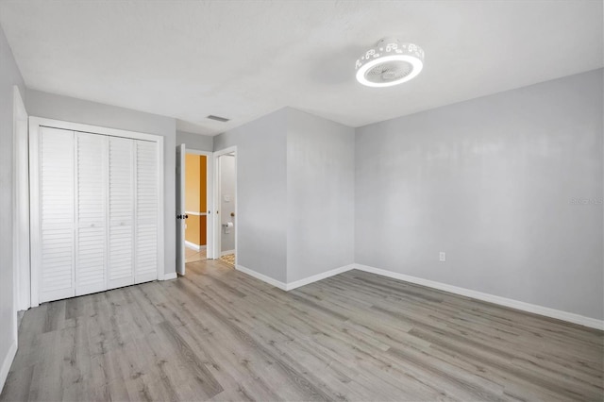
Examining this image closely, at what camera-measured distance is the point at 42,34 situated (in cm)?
197

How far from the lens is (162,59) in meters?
2.34

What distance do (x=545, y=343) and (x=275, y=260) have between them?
2946 mm

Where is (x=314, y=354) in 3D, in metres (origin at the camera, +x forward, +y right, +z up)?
(2.11, 0.10, -1.25)

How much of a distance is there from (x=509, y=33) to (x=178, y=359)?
3574 millimetres

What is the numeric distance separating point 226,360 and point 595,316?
3.48 meters

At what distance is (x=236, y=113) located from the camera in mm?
3832

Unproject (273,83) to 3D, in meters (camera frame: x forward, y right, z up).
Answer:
(2.83, -0.32, 1.29)

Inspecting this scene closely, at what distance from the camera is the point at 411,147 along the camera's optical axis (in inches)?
153

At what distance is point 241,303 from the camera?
10.1ft

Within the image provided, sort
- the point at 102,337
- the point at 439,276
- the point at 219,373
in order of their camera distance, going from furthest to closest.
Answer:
the point at 439,276
the point at 102,337
the point at 219,373

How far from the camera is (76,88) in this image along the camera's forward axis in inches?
115

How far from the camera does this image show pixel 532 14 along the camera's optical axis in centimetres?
177

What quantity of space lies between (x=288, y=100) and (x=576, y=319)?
392 centimetres

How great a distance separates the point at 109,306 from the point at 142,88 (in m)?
2.52

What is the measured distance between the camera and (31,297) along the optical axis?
2.93 meters

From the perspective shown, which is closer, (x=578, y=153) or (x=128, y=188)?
(x=578, y=153)

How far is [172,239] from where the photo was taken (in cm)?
400

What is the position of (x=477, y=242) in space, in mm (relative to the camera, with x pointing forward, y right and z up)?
(3268, 2209, -530)

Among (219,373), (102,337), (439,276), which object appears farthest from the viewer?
(439,276)

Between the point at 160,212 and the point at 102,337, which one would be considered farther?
the point at 160,212

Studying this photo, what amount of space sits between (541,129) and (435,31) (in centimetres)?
188

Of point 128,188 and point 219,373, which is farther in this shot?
point 128,188
